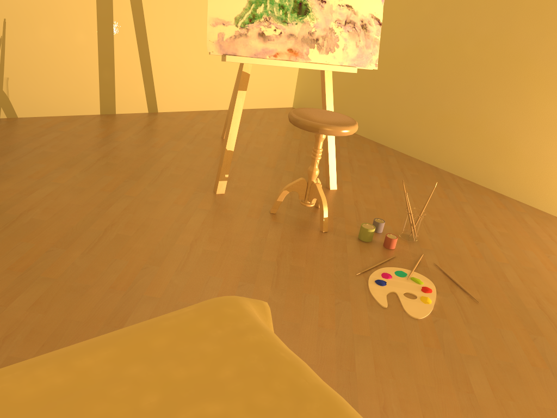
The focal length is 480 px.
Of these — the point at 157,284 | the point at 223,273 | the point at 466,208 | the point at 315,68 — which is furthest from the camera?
the point at 466,208

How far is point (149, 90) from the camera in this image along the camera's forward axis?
3.90 m

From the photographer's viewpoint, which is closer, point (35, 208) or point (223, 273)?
point (223, 273)

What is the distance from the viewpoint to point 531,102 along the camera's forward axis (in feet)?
10.5

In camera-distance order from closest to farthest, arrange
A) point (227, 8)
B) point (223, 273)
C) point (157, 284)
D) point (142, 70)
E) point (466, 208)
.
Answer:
point (157, 284) < point (223, 273) < point (227, 8) < point (466, 208) < point (142, 70)

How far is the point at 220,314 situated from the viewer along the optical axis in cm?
105

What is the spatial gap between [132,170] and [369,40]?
61.8 inches

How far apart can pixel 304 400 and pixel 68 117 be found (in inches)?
129

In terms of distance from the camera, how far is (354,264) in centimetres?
221

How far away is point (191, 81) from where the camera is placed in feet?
13.5

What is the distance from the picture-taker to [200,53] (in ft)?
13.3

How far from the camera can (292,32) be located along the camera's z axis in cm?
258

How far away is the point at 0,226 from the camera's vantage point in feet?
6.71

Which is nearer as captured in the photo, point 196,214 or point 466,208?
point 196,214

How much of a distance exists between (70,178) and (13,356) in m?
1.36

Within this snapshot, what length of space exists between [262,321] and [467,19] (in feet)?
10.4

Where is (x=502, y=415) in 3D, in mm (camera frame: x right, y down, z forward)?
(694, 639, 1496)

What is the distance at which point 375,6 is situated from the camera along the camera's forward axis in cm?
276

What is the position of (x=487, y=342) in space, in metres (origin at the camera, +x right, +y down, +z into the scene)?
(0.79, 0.50, 1.82)

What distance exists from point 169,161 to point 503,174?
2312 mm

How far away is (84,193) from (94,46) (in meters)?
1.56

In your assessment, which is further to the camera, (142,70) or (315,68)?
(142,70)

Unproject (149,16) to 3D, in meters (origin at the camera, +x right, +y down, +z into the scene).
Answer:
(-0.98, -1.46, 3.66)
